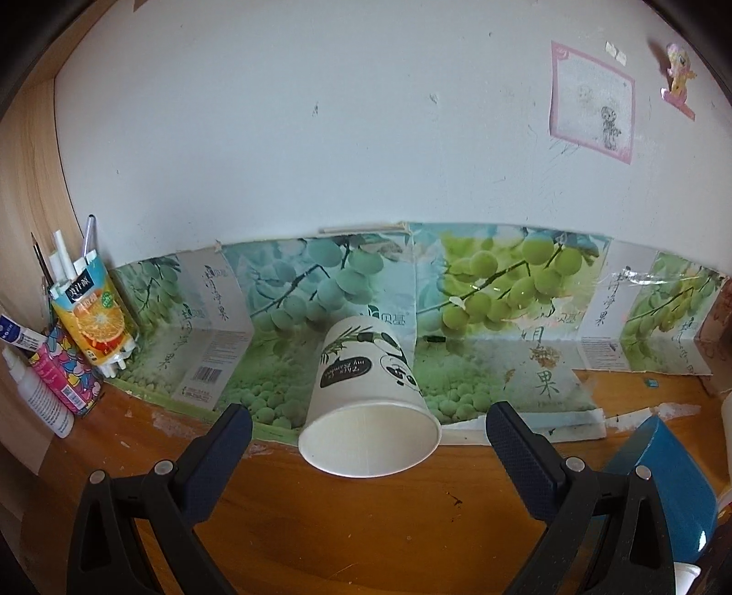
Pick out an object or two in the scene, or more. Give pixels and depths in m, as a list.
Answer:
- wooden desk [366,526]: 0.131 m

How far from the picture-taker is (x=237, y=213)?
7.47 inches

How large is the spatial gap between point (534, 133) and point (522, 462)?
175mm

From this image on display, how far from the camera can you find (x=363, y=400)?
121 millimetres

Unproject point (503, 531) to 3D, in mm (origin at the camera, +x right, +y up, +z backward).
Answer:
(76, -119, -116)

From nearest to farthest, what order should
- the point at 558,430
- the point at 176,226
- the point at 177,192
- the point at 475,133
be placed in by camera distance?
the point at 475,133
the point at 558,430
the point at 177,192
the point at 176,226

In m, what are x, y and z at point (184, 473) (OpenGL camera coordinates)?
(-0.055, -0.044, -0.061)

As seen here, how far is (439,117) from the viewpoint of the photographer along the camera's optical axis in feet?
0.424

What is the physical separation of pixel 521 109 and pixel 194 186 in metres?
0.243

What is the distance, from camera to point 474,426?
172 mm

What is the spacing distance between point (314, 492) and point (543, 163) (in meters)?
0.251

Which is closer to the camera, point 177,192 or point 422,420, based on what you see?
point 422,420

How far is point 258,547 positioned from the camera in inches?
4.70

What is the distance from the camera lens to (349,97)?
0.128 meters

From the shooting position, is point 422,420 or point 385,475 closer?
point 422,420

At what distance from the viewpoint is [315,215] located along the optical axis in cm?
18.5

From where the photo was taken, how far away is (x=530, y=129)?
0.393 feet

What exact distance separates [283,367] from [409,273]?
130 mm
